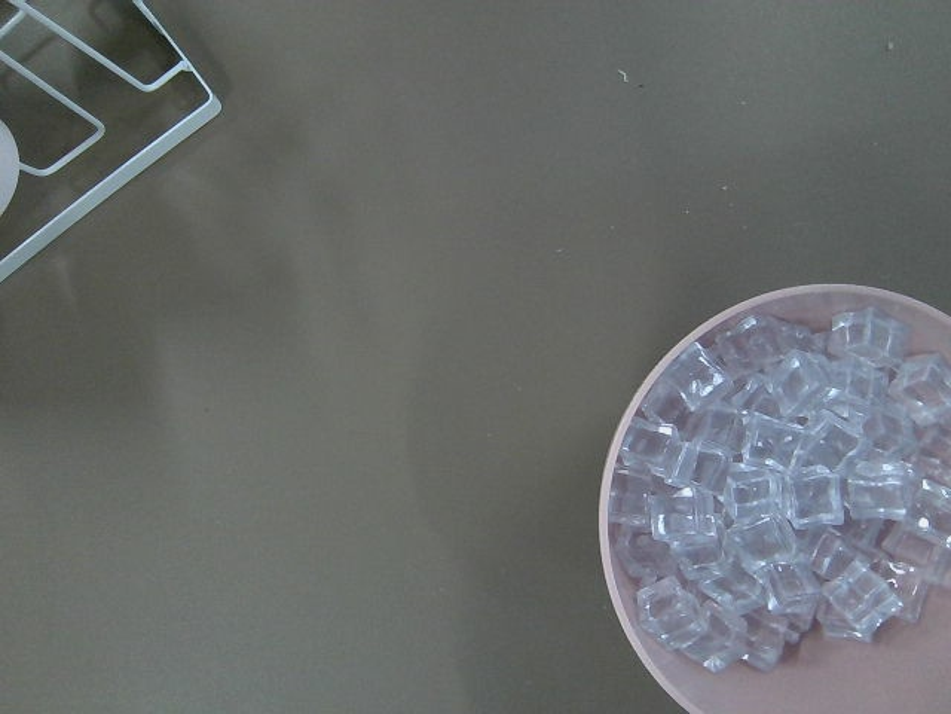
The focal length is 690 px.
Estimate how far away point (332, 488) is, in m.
0.379
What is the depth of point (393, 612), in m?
0.378
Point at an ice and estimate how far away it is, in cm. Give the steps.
Position in the image: (870, 335)
Opposite edges: (862, 359), (876, 309)
Span in the image = sqrt((876 - 862)^2 + (359 - 309)^2) = 52 px
Physical span: about 2.4 cm
Depth = focal length * physical span / span in the image = 690 * 2.4 / 52 = 31.8 cm
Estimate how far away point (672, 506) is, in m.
0.324
